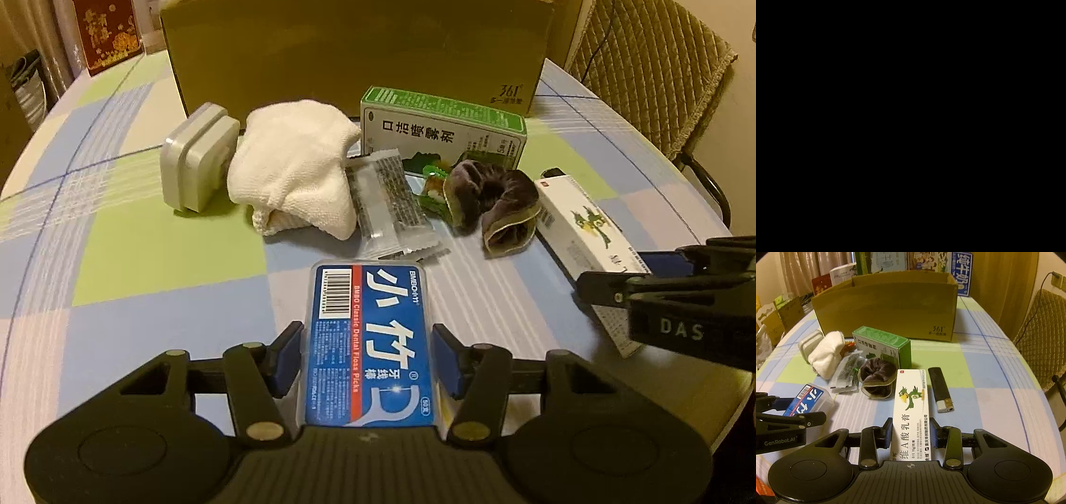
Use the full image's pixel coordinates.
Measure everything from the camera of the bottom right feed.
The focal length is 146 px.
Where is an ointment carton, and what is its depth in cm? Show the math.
Position in the image: (911, 409)
Edges: (893, 415), (929, 415)
Apparent span = 929 − 893 = 36 px
Actual span ≈ 3.5 cm
Distance from the camera = focal length × actual span ÷ apparent span = 146 × 3.5 ÷ 36 = 14.2 cm
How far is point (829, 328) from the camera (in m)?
0.315
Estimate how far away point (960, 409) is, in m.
0.195
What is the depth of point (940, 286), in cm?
20.9
